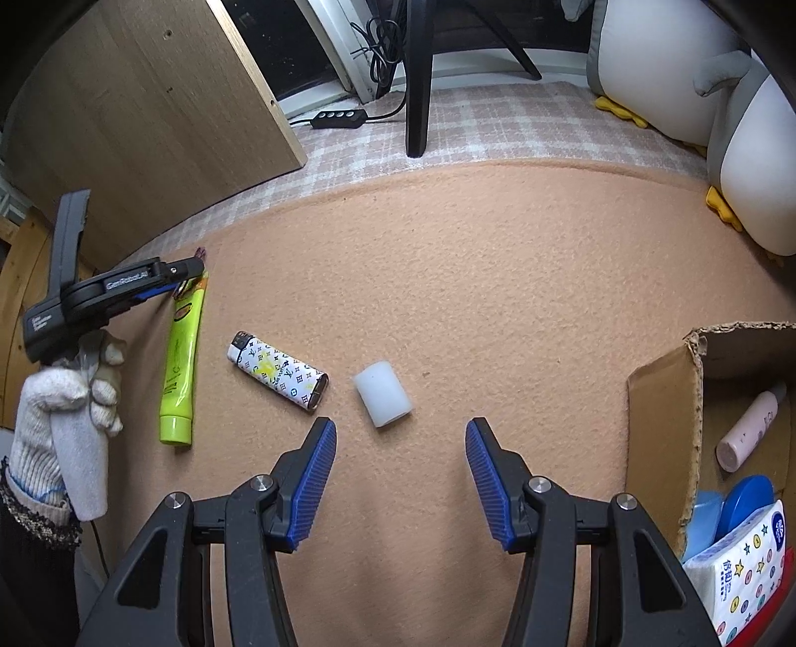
From one end to the other, the white cylinder is roughly 3.0 cm.
Side to side, the width of the white cylinder is about 2.1 cm.
Relative to the camera, the patterned lighter sits at a depth of 17.3 cm.
